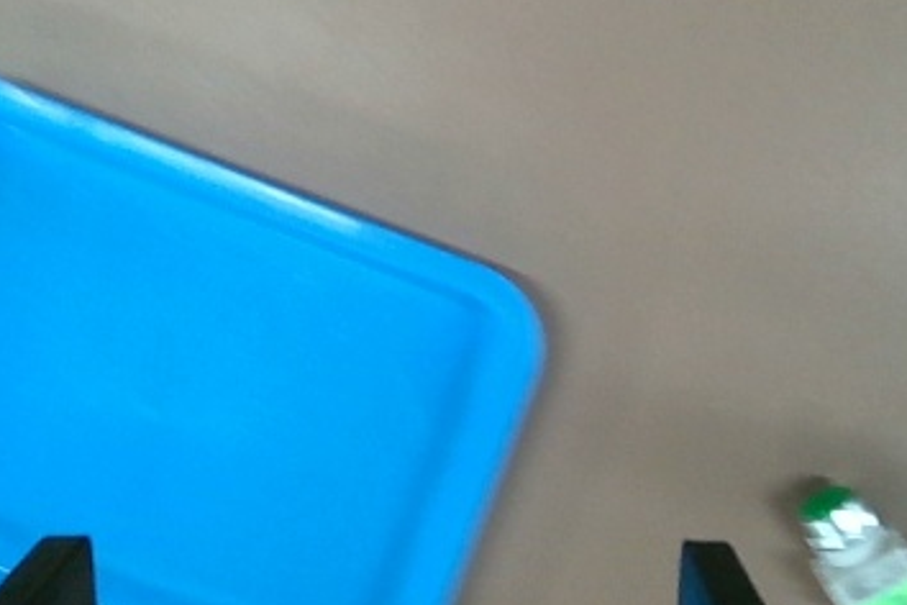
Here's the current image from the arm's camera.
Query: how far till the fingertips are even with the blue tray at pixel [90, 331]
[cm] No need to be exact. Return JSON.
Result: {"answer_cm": 33}
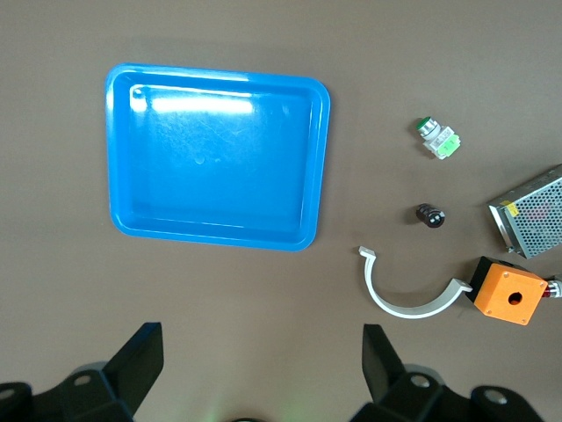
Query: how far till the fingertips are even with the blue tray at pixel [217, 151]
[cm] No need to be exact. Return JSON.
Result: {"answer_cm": 39}
